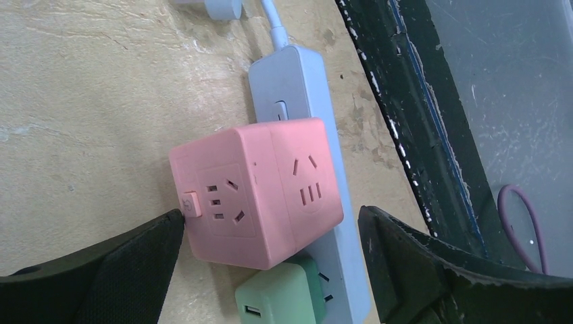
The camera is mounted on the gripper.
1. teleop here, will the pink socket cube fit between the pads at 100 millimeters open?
Yes.
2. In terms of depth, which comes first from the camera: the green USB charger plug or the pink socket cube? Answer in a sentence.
In the depth comparison of the green USB charger plug and the pink socket cube, the closer one is the pink socket cube.
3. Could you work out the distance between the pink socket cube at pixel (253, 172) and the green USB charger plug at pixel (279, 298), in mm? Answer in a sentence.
From the pink socket cube at pixel (253, 172) to the green USB charger plug at pixel (279, 298) it is 76 millimeters.
